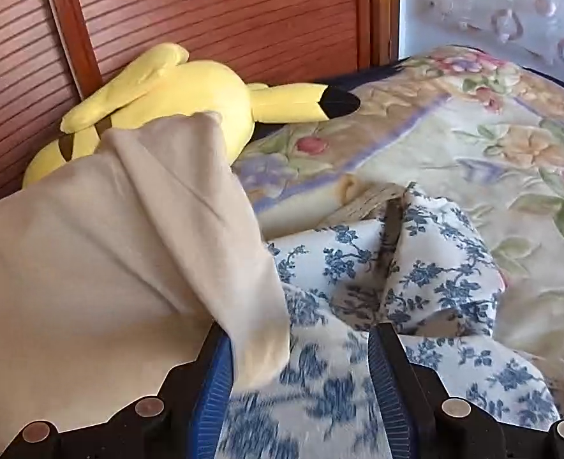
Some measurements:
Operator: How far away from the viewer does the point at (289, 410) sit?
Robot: 11.6 cm
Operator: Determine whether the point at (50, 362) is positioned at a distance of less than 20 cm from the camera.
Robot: yes
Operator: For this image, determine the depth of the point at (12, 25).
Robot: 40.6 cm
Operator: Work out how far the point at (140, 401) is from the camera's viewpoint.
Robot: 7.5 cm
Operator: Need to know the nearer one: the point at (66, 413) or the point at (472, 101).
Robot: the point at (66, 413)
